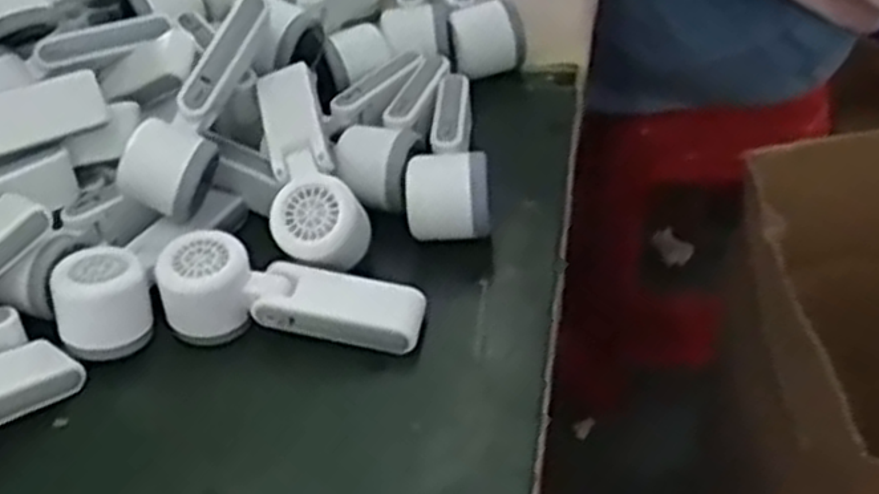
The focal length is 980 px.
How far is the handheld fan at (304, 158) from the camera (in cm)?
67.2
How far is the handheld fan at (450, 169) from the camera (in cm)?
71.4
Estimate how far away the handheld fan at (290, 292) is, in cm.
62.3
